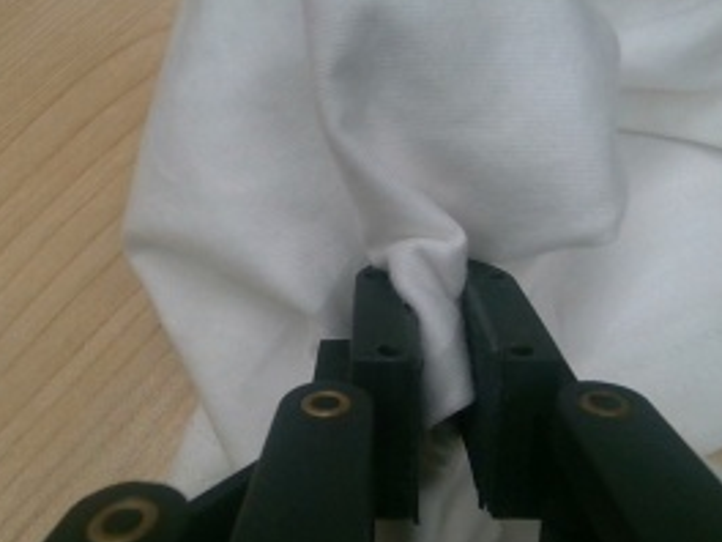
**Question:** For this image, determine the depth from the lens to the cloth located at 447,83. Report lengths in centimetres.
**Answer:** 7.6 centimetres

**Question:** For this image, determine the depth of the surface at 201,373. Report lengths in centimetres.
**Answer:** 11.0 centimetres

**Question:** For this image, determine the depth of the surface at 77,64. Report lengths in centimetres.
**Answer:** 16.5 centimetres

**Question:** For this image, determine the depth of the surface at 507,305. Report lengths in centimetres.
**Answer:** 8.7 centimetres

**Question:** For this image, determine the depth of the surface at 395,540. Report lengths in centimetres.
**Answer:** 9.2 centimetres

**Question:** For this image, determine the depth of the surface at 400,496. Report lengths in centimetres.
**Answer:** 7.8 centimetres

